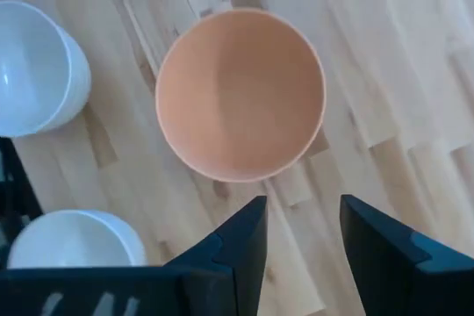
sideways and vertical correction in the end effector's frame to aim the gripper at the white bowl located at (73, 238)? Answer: left by 281 mm, down by 172 mm
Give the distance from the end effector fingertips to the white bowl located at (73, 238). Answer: 392 mm
